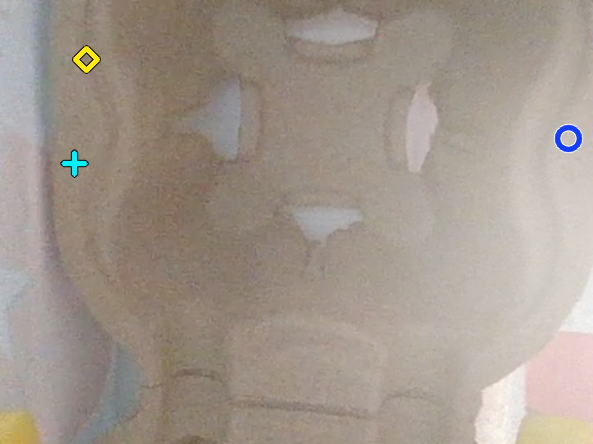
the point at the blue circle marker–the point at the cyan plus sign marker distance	0.087 m
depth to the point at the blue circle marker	0.112 m
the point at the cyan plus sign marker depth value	0.118 m
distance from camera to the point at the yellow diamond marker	0.115 m
